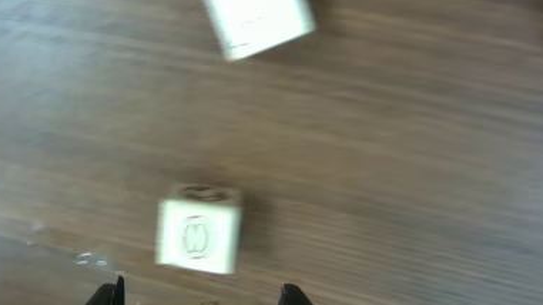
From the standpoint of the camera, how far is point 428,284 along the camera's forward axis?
0.23 metres

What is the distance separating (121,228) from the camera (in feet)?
0.74

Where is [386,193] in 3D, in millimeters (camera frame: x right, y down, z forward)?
(51, 18, 220)

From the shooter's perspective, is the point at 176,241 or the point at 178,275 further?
the point at 178,275

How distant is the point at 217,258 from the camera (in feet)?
0.65

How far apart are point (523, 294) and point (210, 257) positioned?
146mm

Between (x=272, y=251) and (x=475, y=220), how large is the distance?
92mm

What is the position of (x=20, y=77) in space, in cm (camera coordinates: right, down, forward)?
(-12.2, -3.6, 20.9)

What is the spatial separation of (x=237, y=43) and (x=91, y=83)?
80 millimetres

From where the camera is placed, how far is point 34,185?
0.726 ft

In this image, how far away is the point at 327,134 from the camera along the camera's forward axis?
0.21m

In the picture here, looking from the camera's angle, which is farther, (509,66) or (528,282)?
(528,282)

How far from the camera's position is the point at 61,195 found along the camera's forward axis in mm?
222

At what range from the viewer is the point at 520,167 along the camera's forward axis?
0.22m

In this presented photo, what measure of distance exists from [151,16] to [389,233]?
148mm

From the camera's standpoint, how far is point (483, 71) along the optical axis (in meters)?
0.21

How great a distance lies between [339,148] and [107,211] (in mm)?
117

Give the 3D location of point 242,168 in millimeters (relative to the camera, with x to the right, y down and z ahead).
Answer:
(-14, 8, 218)

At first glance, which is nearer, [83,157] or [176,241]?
[176,241]

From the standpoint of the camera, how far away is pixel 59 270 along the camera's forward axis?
231 mm

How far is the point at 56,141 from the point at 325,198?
0.13m
